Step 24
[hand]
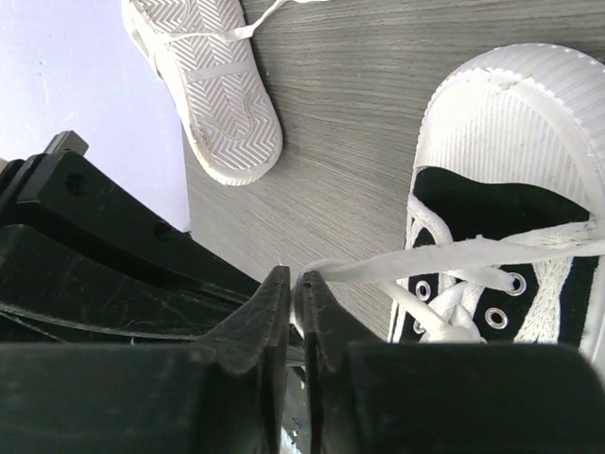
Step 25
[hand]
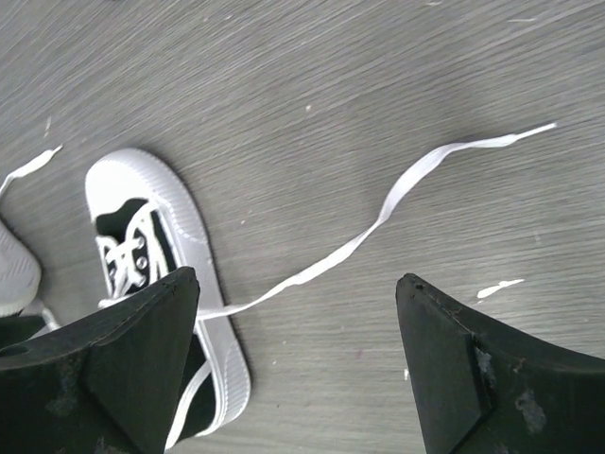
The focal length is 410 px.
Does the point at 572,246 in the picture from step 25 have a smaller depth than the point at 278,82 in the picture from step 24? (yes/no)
yes
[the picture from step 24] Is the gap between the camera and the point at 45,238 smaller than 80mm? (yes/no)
no
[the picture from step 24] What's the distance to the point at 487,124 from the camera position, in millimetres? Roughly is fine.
~151mm
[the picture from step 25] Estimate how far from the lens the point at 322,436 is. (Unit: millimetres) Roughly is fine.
~332mm
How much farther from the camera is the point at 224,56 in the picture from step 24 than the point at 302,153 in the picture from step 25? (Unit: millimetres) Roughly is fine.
71mm
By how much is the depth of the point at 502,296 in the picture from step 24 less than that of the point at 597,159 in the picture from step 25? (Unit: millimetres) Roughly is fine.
52mm
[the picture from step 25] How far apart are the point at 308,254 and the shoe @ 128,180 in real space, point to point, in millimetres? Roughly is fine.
~156mm
